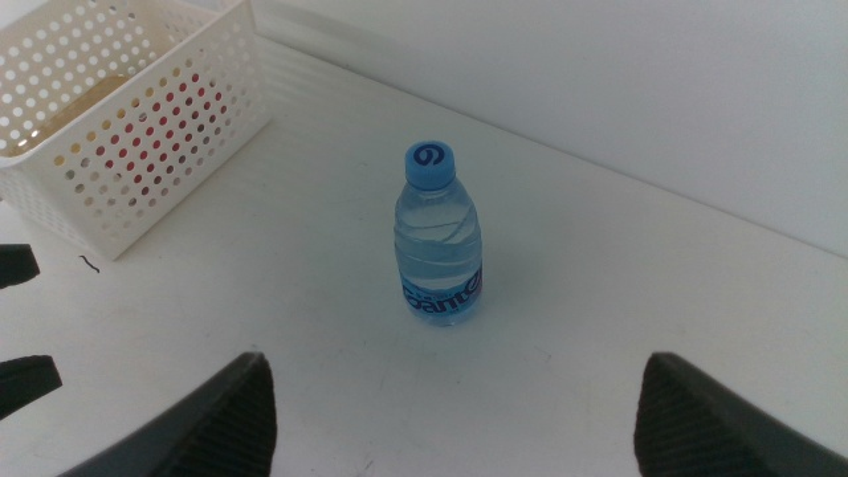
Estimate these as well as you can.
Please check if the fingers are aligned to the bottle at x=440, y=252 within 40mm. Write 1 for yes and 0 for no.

0

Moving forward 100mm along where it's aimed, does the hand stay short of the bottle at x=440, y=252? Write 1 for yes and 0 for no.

1

